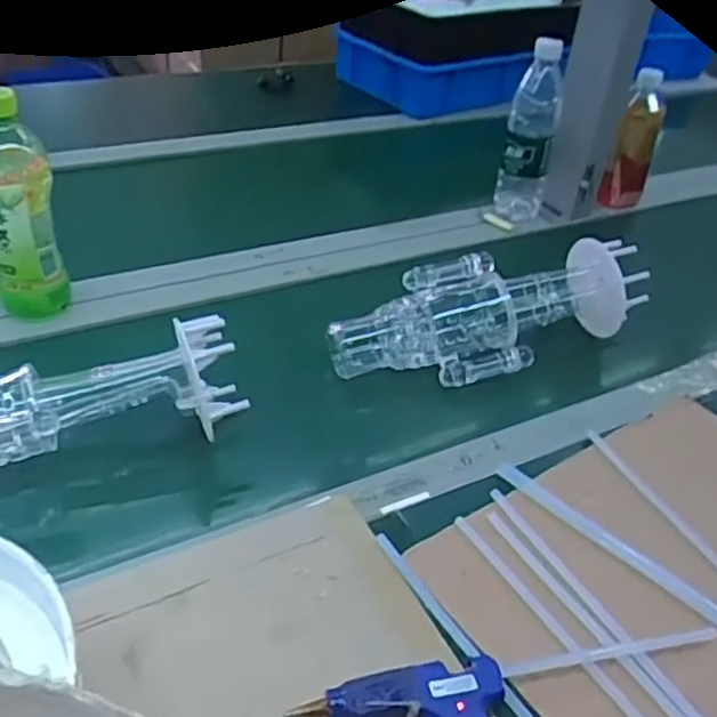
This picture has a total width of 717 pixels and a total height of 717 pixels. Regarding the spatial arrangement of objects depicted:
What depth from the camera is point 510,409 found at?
2.542 ft

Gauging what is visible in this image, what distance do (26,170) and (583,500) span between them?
56.8cm

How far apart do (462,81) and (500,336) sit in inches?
25.92

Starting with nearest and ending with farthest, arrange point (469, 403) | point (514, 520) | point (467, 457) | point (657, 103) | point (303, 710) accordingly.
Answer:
point (303, 710)
point (514, 520)
point (467, 457)
point (469, 403)
point (657, 103)

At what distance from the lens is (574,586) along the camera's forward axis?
54.6 centimetres

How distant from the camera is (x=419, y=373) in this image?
74.3 cm

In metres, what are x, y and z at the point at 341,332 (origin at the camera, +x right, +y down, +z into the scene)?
(-0.016, -0.025, 0.724)

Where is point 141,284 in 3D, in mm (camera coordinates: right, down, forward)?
(-238, -81, 823)

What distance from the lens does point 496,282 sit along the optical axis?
2.516 feet

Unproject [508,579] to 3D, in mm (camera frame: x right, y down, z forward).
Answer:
(109, 160, 546)

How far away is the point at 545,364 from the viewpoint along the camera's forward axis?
834 millimetres

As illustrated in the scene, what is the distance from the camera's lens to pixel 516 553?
56.5 cm

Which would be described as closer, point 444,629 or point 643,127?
point 444,629

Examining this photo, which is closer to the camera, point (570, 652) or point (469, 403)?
point (570, 652)

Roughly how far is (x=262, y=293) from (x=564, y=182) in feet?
1.622

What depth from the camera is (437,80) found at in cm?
127.6

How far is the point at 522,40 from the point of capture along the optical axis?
44.91 inches

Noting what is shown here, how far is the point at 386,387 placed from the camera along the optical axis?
0.740m

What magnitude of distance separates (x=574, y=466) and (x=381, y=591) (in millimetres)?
210

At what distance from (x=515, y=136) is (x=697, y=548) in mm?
607

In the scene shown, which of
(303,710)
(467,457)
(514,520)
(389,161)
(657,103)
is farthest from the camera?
(389,161)

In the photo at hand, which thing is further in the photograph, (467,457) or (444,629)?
(467,457)
